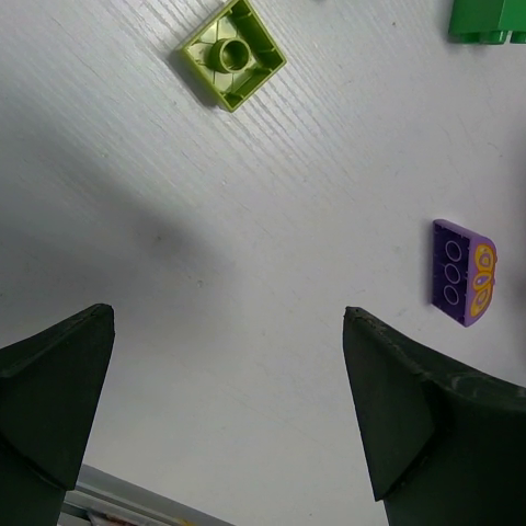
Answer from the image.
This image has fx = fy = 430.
If I'm facing the camera, should I look to my left or right of the purple brick located at (465, 258) to find the yellow-green lego located at (233, 54)?
right
If a crop box centered on the purple brick located at (465, 258) were slid until it was centered on the yellow-green lego located at (233, 54), would it slide right or left?
left
